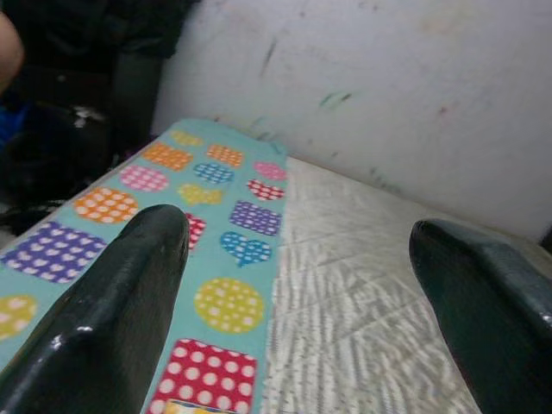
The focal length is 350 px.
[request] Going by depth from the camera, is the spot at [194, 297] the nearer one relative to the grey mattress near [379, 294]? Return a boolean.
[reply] True
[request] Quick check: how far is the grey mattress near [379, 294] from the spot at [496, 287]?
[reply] Approximately 31.7 inches.
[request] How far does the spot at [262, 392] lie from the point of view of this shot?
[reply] Approximately 20.2 inches.
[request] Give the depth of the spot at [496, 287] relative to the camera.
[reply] Approximately 2.7 inches.
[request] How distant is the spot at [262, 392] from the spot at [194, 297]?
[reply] Approximately 8.0 inches.
